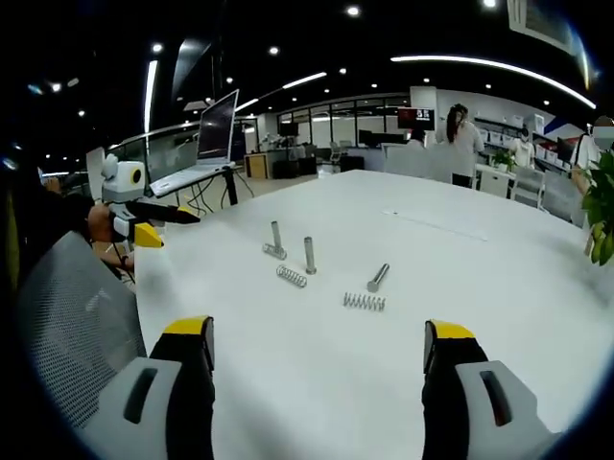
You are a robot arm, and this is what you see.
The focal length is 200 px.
**Question:** what's the real distance the spot at pixel [401, 344] to the spot at pixel [382, 107]
**Answer:** About 655.7 centimeters.

**Question:** distance the spot at pixel [219, 166] and the spot at pixel [283, 161]
**Answer:** 493.0 centimeters or so.

**Question:** How much distance separates the camera from the spot at pixel [240, 384]?
**Answer:** It's about 14.7 centimeters away.

**Question:** Give the range difference of the spot at pixel [382, 107] relative to the spot at pixel [401, 344].
**Answer:** Something like 485.7 centimeters.

**Question:** Distance of the spot at pixel [283, 161] from the lens?
**Answer:** 513.9 centimeters or so.

**Question:** Could you check which is nearer to the camera, the spot at pixel [435, 254] or the spot at pixel [219, 166]?
**Answer:** That's the spot at pixel [435, 254].

